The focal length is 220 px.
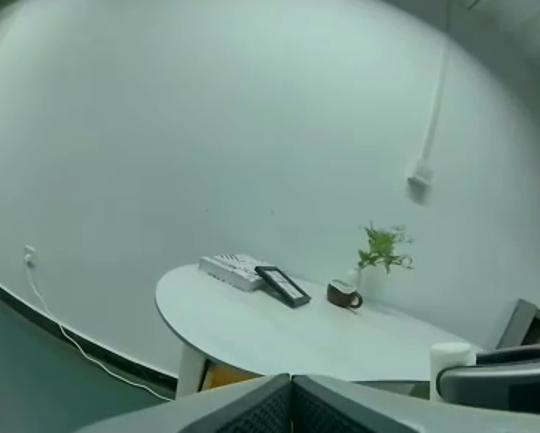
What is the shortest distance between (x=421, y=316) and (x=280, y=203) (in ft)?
2.735

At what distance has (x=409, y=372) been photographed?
335 mm

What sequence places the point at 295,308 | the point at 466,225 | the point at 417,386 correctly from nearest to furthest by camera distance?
the point at 417,386, the point at 295,308, the point at 466,225

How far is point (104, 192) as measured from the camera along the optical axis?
34.81 inches

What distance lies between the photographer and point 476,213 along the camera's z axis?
84.6 centimetres

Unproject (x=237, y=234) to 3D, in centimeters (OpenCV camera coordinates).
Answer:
(-12.7, 6.7, 86.7)

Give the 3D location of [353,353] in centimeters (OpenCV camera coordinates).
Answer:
(16.7, 26.8, 37.2)

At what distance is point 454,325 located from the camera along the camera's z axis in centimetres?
83.6

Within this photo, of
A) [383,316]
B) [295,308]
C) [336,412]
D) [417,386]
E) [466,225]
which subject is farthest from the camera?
[466,225]

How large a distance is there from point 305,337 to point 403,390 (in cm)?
23.4

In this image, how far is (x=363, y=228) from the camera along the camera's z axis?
33.69 inches

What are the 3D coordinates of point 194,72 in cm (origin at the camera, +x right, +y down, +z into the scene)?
(-31.3, -60.7, 87.8)

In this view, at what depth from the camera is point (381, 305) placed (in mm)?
816

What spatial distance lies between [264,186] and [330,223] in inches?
11.57

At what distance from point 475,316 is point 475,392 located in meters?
1.274

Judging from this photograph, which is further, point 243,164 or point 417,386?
point 243,164

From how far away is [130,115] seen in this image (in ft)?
2.897

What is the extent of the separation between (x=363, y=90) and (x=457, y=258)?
0.859 meters

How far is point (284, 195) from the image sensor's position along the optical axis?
0.864m

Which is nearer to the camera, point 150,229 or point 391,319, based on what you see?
point 391,319

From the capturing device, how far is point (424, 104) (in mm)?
860

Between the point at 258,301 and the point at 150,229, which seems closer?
the point at 258,301

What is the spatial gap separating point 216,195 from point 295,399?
838mm
